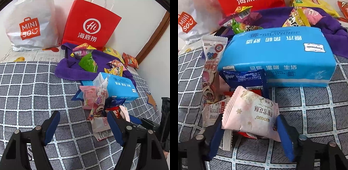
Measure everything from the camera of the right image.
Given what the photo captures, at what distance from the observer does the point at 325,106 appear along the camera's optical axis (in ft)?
0.425

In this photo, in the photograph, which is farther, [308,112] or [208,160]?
[308,112]

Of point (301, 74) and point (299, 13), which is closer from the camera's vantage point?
point (301, 74)

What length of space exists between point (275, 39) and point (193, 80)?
0.209 meters

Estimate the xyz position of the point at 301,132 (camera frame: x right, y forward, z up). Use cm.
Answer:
(4.9, 11.8, -5.8)

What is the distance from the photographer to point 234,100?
9.8cm

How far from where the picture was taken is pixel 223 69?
13.8 cm

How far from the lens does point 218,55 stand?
147 millimetres

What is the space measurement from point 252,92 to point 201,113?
118 millimetres

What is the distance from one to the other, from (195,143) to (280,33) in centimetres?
16.0

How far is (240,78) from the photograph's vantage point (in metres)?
0.133

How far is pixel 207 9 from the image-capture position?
29.6 cm

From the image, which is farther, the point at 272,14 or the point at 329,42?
the point at 272,14

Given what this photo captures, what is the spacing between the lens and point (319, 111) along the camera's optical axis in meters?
0.128

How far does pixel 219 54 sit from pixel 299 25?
0.164 m

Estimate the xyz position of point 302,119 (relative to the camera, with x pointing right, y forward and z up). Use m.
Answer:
(0.052, 0.128, -0.044)

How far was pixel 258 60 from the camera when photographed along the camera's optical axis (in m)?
0.125

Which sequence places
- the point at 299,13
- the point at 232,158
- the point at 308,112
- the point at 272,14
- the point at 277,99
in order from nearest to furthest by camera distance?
the point at 232,158, the point at 308,112, the point at 277,99, the point at 299,13, the point at 272,14

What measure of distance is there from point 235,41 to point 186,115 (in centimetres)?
16.8

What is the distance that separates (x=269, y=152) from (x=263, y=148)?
1.0 cm

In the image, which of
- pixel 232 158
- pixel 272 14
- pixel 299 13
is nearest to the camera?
pixel 232 158

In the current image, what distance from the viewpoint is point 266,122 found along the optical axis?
0.342 feet

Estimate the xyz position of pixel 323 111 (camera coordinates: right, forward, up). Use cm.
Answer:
(8.3, 12.7, -3.4)
